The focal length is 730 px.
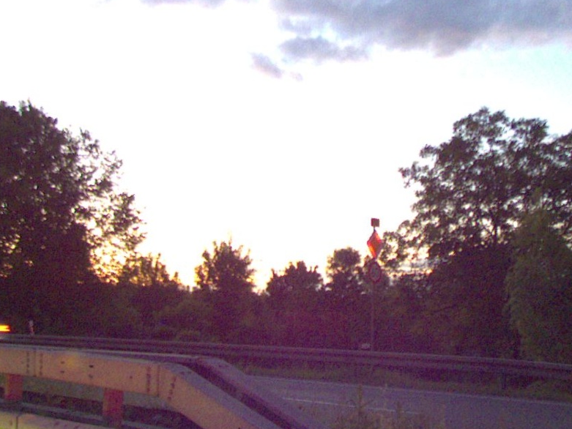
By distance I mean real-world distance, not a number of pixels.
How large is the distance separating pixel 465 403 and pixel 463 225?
71.3ft

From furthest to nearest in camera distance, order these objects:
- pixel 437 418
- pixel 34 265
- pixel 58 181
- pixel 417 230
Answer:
pixel 417 230 > pixel 58 181 > pixel 34 265 > pixel 437 418

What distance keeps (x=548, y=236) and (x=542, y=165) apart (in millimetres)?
18693

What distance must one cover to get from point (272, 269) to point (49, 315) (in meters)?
43.7

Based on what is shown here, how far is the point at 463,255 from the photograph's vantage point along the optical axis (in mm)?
31930

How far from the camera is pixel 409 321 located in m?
35.4

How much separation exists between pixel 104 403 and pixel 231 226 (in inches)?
1427

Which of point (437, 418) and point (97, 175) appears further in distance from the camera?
point (97, 175)

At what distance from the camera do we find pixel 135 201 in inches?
1472

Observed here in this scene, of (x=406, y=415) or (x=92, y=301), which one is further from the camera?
(x=92, y=301)

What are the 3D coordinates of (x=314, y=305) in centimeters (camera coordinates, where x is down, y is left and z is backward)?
(478, -156, -3905)

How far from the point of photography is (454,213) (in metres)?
35.2

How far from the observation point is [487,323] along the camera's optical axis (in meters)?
33.1

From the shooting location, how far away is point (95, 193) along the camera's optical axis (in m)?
34.3

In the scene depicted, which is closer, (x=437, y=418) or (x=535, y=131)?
(x=437, y=418)

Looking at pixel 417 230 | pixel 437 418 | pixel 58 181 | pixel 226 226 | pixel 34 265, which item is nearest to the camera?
pixel 437 418

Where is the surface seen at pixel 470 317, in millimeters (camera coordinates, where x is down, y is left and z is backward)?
(5244, -9682, -37922)

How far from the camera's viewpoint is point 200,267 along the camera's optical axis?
41427mm

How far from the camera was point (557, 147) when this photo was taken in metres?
35.4

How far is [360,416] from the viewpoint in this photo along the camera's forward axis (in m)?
11.2

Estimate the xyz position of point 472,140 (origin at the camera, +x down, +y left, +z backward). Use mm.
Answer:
(-3250, -8580, -34051)

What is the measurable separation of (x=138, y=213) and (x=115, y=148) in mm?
3434

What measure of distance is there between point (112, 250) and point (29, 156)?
6.68 m
